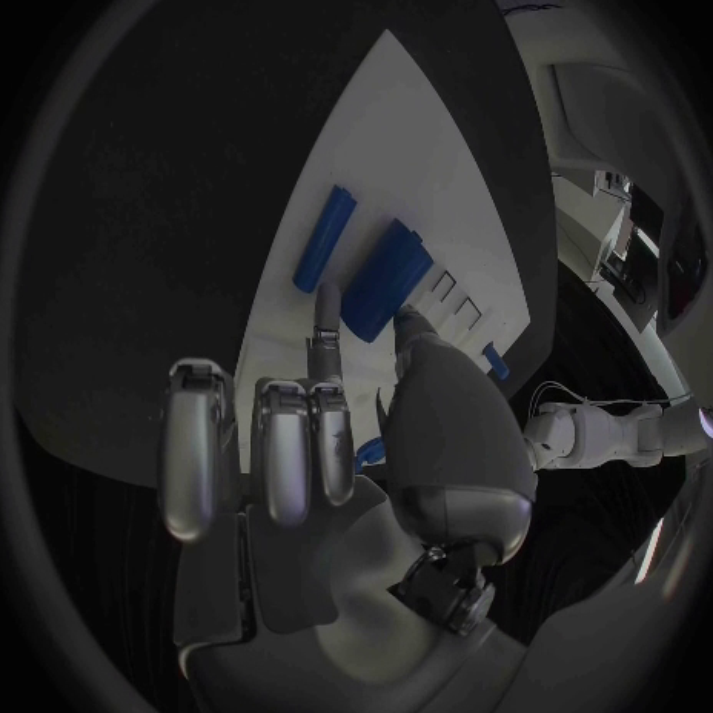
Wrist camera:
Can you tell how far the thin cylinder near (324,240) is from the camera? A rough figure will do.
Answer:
Estimated at 4in.
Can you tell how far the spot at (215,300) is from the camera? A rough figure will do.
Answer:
Estimated at 4in.
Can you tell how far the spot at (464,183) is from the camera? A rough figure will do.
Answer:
Estimated at 5in.
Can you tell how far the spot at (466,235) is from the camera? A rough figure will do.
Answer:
Estimated at 6in.
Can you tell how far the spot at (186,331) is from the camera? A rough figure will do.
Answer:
Estimated at 5in.
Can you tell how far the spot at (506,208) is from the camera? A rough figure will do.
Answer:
Estimated at 6in.
